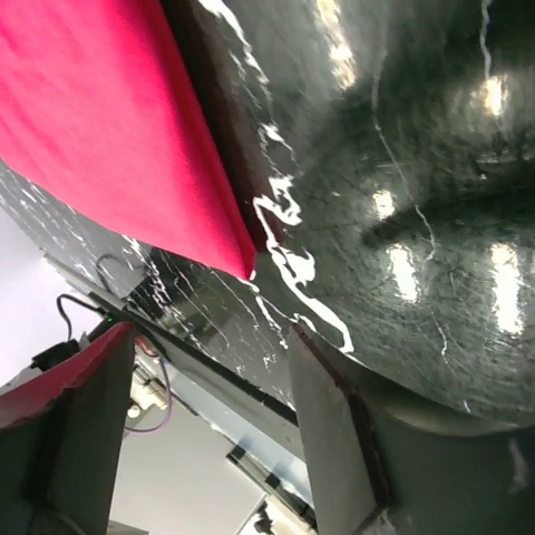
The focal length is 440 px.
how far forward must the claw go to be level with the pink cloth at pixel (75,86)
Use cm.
about 6.2 cm

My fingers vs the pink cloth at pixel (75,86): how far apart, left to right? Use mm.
left by 45 mm

